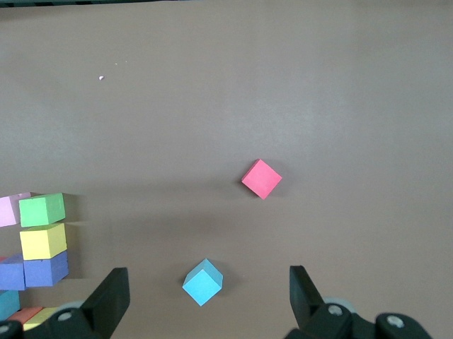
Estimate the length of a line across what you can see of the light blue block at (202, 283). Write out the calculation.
Real span ≈ 7.8 cm
Edge pixels: (190, 295), (217, 269)
Span in pixels = √((217 - 190)² + (295 - 269)²) = 37 px
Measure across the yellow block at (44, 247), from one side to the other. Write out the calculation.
Real span ≈ 7.0 cm
Edge pixels: (41, 226), (46, 259)
Span in pixels = √((46 - 41)² + (259 - 226)²) = 33 px
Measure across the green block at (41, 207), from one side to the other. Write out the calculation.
Real span ≈ 6.1 cm
Edge pixels: (40, 196), (43, 224)
Span in pixels = √((43 - 40)² + (224 - 196)²) = 28 px
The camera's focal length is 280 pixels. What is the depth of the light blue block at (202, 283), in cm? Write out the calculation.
Depth = focal length × real span / span in pixels = 280 × 7.8 / 37 = 59.0 cm
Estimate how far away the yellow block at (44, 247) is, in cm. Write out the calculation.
Depth = focal length × real span / span in pixels = 280 × 7.0 / 33 = 59.4 cm
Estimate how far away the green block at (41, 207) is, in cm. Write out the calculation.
Depth = focal length × real span / span in pixels = 280 × 6.1 / 28 = 61.0 cm
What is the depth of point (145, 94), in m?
0.61
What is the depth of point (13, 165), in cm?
62.9
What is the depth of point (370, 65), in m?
0.59
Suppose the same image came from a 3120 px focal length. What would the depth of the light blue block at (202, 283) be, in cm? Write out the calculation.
Depth = focal length × real span / span in pixels = 3120 × 7.8 / 37 = 657.7 cm
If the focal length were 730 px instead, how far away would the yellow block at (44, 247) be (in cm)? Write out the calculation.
Depth = focal length × real span / span in pixels = 730 × 7.0 / 33 = 154.8 cm
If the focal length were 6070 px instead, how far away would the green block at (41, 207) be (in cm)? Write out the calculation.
Depth = focal length × real span / span in pixels = 6070 × 6.1 / 28 = 1322.4 cm
